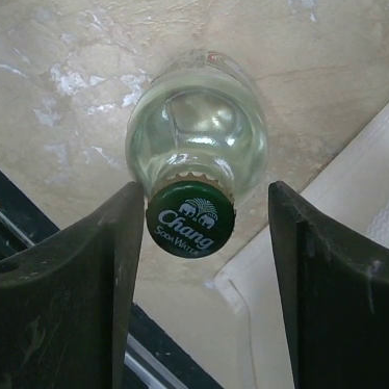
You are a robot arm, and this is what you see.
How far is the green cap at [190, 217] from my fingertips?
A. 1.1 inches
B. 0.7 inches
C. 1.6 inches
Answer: A.
